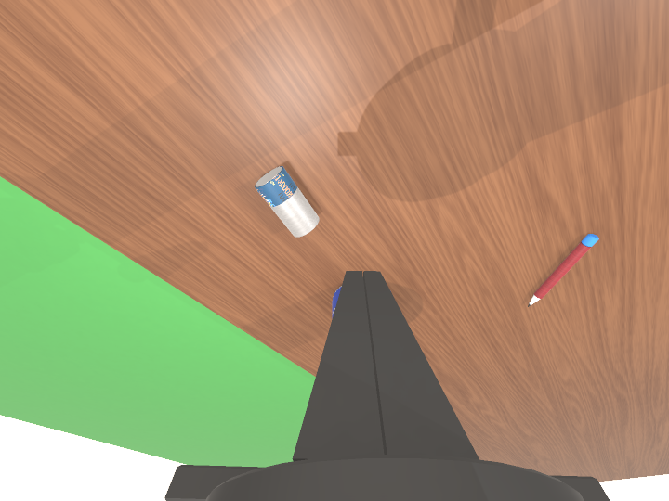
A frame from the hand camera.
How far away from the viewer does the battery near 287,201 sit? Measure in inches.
7.7in.
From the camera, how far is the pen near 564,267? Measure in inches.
10.2in.
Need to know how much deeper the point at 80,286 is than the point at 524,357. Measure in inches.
45.9in.
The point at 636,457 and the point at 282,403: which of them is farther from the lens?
The point at 282,403.
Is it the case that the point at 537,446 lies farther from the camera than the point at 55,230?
No.
